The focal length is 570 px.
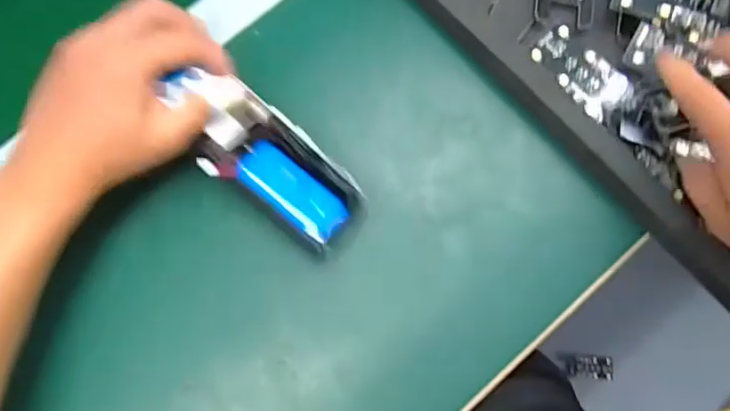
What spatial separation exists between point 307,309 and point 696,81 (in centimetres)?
28.8

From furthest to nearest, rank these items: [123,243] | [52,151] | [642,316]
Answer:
1. [642,316]
2. [123,243]
3. [52,151]

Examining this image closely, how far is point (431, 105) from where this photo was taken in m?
0.39

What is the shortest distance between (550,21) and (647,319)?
0.79 metres

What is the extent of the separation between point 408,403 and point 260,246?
15.4 centimetres

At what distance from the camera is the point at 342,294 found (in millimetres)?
410

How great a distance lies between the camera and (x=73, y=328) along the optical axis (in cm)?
36.4

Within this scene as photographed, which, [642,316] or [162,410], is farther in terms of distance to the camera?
[642,316]

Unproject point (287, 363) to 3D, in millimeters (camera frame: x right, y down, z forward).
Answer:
(-55, 114, 410)

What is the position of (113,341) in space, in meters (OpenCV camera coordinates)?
(-0.165, 0.089, 0.375)

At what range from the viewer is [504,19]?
0.39m

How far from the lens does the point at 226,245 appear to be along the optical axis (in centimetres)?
39.1

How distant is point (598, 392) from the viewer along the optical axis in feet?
3.31

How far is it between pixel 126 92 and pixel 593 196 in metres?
0.30

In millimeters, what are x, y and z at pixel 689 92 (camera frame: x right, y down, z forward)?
(183, -64, 314)

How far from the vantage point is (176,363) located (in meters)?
0.39

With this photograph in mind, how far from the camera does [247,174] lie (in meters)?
0.36

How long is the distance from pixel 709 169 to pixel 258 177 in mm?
261

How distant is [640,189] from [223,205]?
0.27 meters

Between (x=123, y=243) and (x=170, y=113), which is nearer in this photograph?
(x=170, y=113)

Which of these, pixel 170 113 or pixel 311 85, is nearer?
pixel 170 113

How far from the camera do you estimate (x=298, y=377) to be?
0.41m

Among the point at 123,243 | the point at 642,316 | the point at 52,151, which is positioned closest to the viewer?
the point at 52,151
